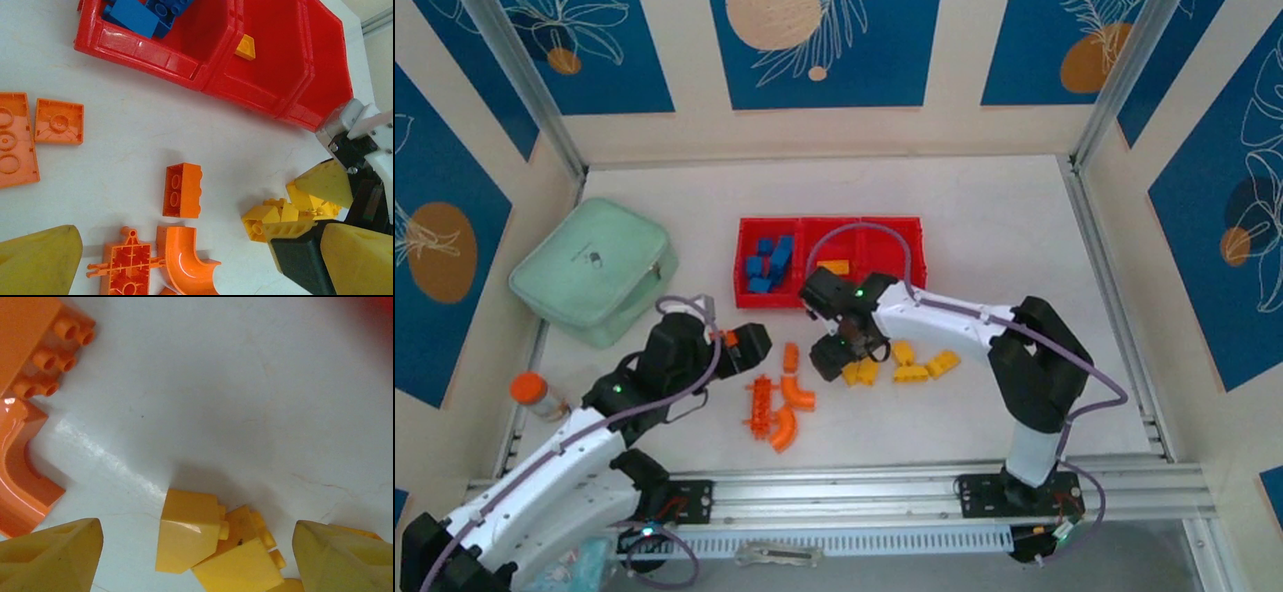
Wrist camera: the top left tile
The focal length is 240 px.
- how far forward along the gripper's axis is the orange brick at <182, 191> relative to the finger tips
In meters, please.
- ~0.10 meters
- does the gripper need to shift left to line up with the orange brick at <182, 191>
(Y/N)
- Y
